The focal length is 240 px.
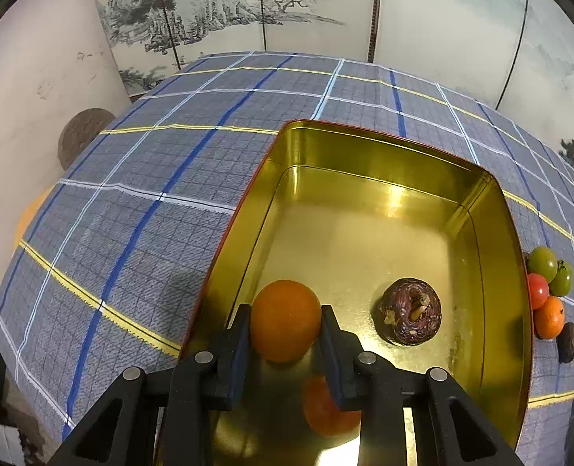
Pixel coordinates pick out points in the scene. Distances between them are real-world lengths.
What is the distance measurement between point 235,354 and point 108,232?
0.18 m

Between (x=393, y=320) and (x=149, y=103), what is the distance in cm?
45.3

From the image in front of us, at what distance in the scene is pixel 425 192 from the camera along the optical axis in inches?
7.32

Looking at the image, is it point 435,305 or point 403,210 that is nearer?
point 435,305

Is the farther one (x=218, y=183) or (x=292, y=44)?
(x=292, y=44)

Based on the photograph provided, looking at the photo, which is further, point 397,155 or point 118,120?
point 118,120

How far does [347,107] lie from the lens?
274 millimetres

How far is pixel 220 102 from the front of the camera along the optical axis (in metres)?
0.29

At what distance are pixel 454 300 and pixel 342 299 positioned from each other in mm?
85

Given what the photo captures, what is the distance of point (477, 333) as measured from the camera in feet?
0.40

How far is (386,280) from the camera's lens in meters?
0.15

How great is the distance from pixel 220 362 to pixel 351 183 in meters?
0.17

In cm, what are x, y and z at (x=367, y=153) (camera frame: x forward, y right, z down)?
(17.3, 6.2, -6.2)

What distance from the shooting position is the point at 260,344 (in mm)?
97

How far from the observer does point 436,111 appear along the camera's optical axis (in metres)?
0.29

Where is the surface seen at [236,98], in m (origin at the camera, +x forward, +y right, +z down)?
(0.295, -0.068, -0.187)

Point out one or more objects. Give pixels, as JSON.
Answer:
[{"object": "gold tin", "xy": [493, 281]}]

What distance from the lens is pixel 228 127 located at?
9.94 inches
